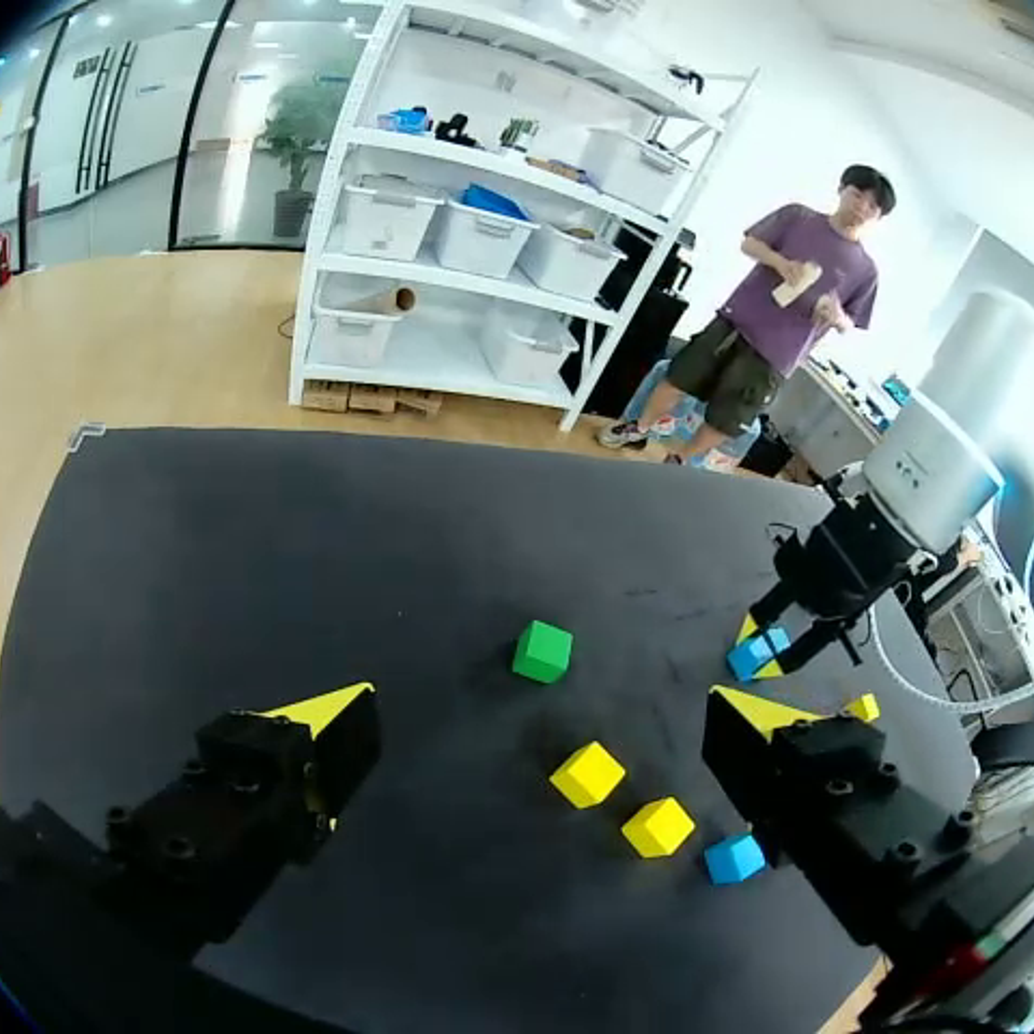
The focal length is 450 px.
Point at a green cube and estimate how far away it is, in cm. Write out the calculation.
Position in the image: (543, 649)
Endpoints: (533, 682), (552, 624)
Apparent size = √((552 − 533)² + (682 − 624)²) = 61 px
Physical size ≈ 4.2 cm
Depth = focal length × physical size / apparent size = 450 × 4.2 / 61 = 31.0 cm
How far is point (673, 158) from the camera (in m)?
1.026
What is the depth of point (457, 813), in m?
0.225
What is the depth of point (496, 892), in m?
0.198
